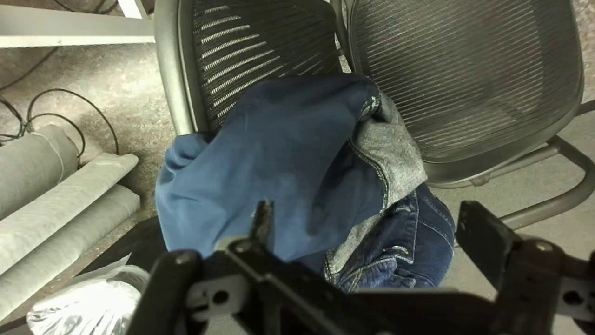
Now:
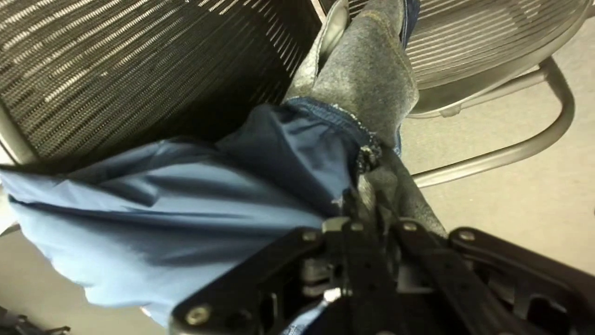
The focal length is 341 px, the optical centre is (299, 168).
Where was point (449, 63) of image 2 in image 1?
[470, 141]
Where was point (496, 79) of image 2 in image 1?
[516, 152]
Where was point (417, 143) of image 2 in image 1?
hidden
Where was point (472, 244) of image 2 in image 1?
on the gripper
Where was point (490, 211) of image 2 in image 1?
hidden
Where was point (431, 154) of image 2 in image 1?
hidden
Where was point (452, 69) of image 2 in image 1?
[475, 145]
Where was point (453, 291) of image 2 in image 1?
on the gripper
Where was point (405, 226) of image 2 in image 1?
on the gripper
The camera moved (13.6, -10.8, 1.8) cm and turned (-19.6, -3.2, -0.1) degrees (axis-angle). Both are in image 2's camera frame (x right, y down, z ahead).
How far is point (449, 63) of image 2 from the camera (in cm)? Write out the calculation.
Same point in image 1: (470, 141)
Lens distortion: small
Corrected for the turn = (470, 141) rotated by (19.6, 3.2, 0.1) degrees = (512, 13)
Disparity in x = 512 - 449 = 63 px
Pixels from centre = 512 - 299 = 213 px
Depth = (focal length × move right - pixels from centre × move ahead) / disparity = (341 × 13.6 - 213 × 1.8) / 63 = (4637.6 - 383.4) / 63 = 4254.2 / 63 = 67.5 cm
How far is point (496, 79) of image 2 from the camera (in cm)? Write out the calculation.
Same point in image 1: (516, 152)
Lens distortion: small
Corrected for the turn = (516, 152) rotated by (19.6, 3.2, 0.1) degrees = (563, 25)
Disparity in x = 563 - 496 = 67 px
Pixels from centre = 563 - 299 = 264 px
Depth = (focal length × move right - pixels from centre × move ahead) / disparity = (341 × 13.6 - 264 × 1.8) / 67 = (4637.6 - 475.2) / 67 = 4162.4 / 67 = 62.1 cm
